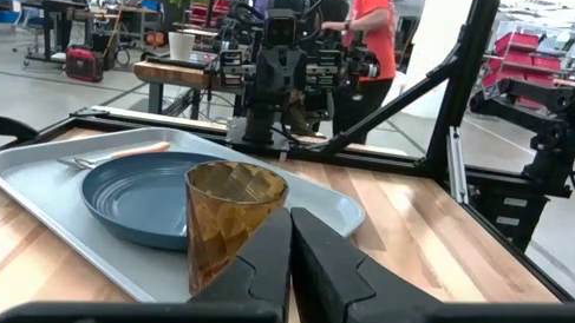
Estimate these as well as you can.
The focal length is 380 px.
Is pixel 252,192 farther from the camera than pixel 403,255, or is it the other way around?
=> Pixel 403,255
Is pixel 536,57 farther from the camera than pixel 440,264, or is it the other way around?
=> Pixel 536,57
If you measured straight from pixel 440,264 to pixel 128,4 with a ruler, what would you get? A rough figure will do.
=> 5.8 m
How far does pixel 119,47 lie from the point of view of this shot? A rough figure will do.
=> 5.4 m
Work out how far pixel 59,70 is from the camera's viewpoint. A rough figure will do.
=> 5.0 m
